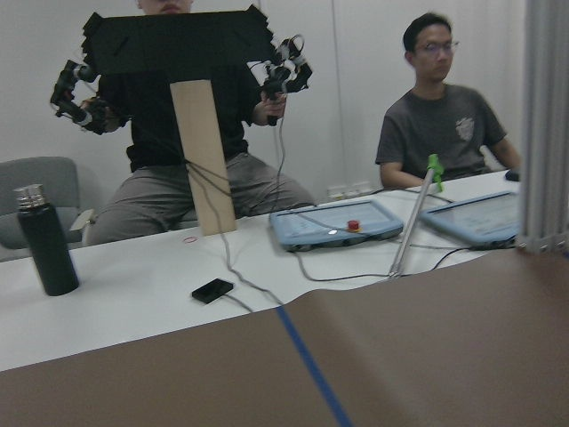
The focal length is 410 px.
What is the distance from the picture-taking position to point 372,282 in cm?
70.1

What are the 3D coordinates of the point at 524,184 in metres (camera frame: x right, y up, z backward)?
(0.338, 0.043, -0.582)

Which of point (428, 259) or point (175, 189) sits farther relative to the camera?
point (175, 189)

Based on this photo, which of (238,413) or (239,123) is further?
(239,123)

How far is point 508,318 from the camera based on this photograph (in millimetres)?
458

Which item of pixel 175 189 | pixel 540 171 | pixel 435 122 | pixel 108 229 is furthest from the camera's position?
pixel 435 122

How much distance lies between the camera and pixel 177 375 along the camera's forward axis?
420 mm

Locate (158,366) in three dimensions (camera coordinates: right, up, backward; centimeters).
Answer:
(-13.3, -15.9, -43.5)

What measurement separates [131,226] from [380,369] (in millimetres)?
979

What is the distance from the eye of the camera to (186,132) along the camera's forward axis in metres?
0.934

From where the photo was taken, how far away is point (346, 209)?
100.2 centimetres

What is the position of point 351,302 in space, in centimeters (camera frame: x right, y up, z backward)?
(8.4, -11.0, -51.7)

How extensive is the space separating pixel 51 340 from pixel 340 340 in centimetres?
46.8

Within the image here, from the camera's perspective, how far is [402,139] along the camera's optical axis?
1.525 m

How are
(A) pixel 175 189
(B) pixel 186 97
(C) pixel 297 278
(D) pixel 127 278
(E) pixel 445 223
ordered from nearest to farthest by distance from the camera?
1. (C) pixel 297 278
2. (D) pixel 127 278
3. (E) pixel 445 223
4. (B) pixel 186 97
5. (A) pixel 175 189

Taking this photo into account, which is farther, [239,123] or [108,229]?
[239,123]

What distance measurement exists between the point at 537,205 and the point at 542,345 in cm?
23.6

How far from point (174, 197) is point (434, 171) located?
30.09 inches

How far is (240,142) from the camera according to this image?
1.366m

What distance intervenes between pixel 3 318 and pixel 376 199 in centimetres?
85.5

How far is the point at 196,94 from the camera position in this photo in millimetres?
931

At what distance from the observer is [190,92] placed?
3.049 ft

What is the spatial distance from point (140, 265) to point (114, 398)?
503 millimetres
